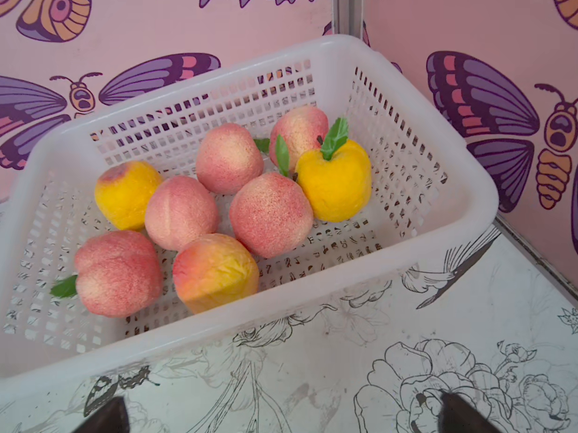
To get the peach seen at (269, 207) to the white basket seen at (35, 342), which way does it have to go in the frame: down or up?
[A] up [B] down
[B]
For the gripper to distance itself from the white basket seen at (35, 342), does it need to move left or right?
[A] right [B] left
[A]
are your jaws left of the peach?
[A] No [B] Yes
[A]
